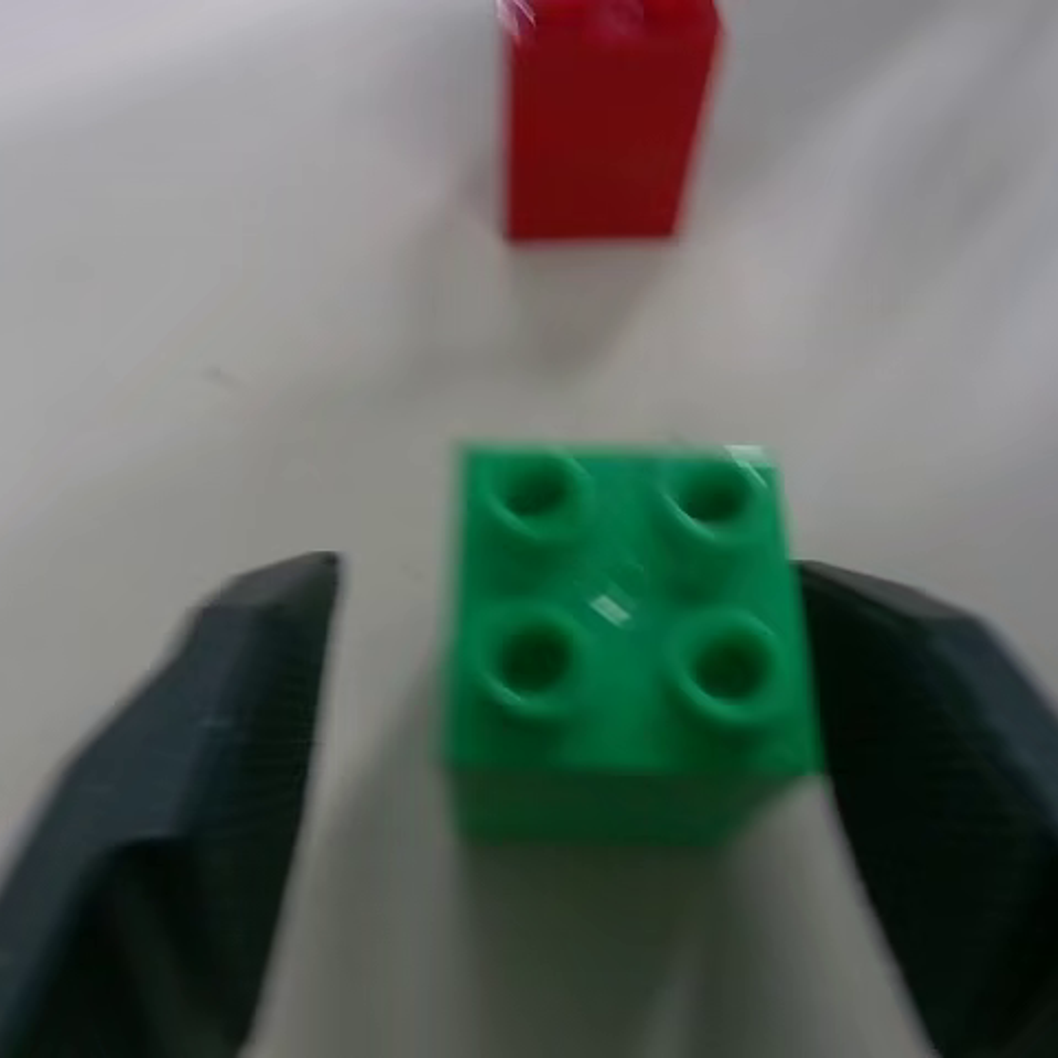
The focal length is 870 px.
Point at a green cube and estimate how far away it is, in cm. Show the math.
Pixel: (618, 640)
Endpoints: (450, 644), (805, 647)
Apparent size = sqrt((805 - 450)^2 + (647 - 644)^2) = 355 px
True size ≈ 3.2 cm
Distance from the camera = focal length * true size / apparent size = 870 * 3.2 / 355 = 7.8 cm
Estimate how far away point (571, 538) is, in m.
0.083
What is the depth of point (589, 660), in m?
0.078
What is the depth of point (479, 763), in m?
0.077
